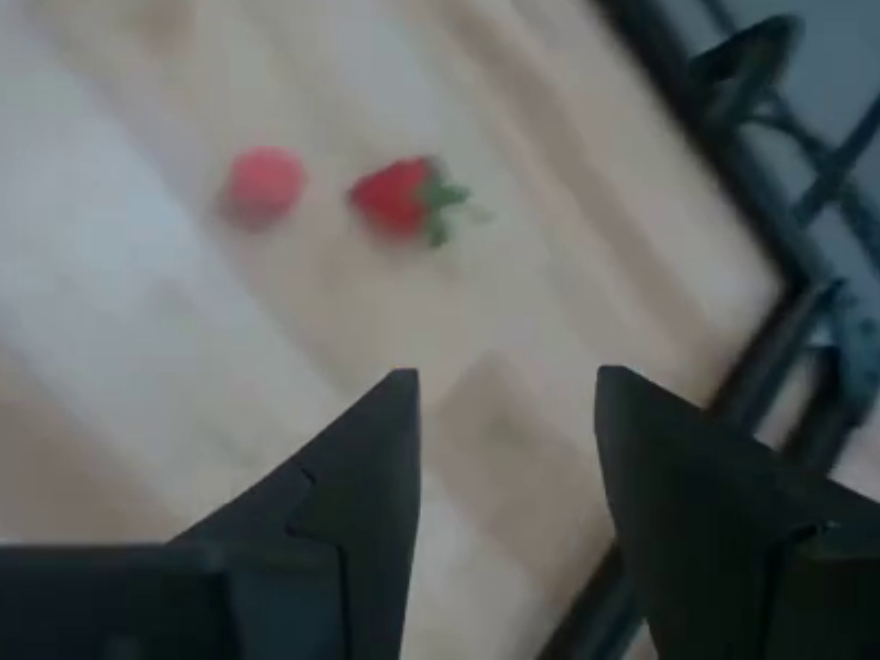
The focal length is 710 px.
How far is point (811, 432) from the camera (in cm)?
38.0
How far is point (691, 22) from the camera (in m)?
1.770
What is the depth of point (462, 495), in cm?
29.4
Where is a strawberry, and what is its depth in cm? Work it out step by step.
Location: (404, 194)
Edge pixels: (382, 233), (441, 169)
Size in pixels = sqrt((441 - 382)**2 + (233 - 169)**2) = 87 px
Physical size ~ 3.6 cm
Distance from the camera = focal length * physical size / size in pixels = 710 * 3.6 / 87 = 29.4 cm
